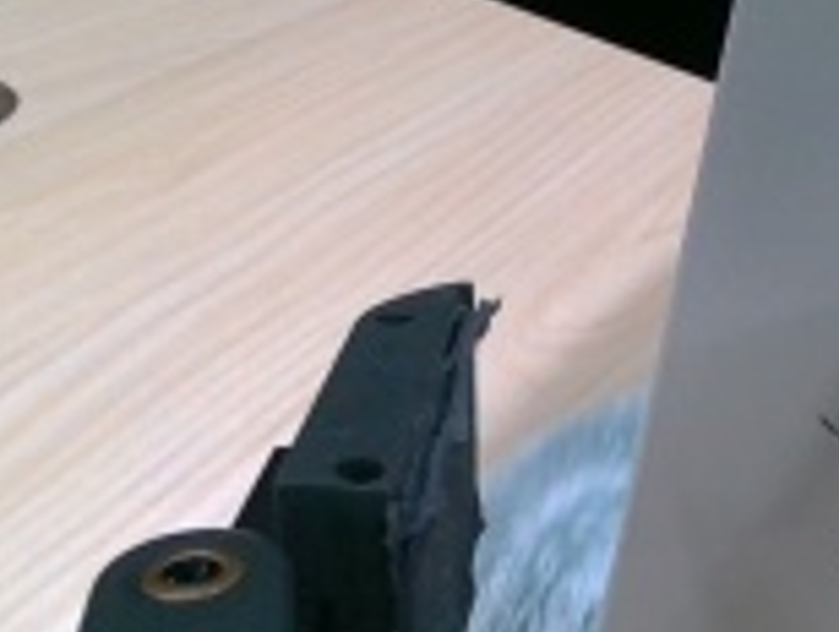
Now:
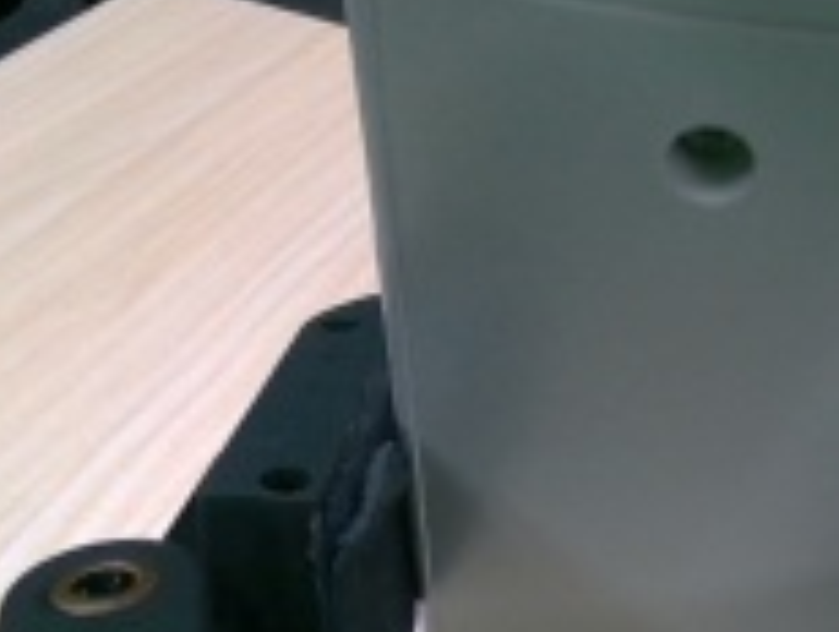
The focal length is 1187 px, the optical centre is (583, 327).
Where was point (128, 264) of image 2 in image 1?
[181, 147]
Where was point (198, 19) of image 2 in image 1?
out of view
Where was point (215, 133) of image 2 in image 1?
[286, 46]
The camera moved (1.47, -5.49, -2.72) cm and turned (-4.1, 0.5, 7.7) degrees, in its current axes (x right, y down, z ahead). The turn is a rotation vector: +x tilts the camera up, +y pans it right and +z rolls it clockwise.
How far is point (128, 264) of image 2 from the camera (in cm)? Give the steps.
Same point in image 1: (181, 147)
Lens distortion: small
With the camera's turn undone = (181, 147) rotated by (4.1, -0.5, -7.7) degrees = (138, 116)
Parallax in y = 116 - 264 = -148 px
Pixels from centre = 116 - 327 = -211 px
Depth = (focal length · move down - pixels from centre · move ahead) / parallax = (1187 · (-5.49) - (-211) · (-2.72)) / (-148) = (-6516.63 - 573.92) / (-148) = -7090.55 / (-148) = 47.9 cm
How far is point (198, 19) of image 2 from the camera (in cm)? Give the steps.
Same point in image 1: out of view, so can't triangulate
Depth by eye ≈ 63.4 cm
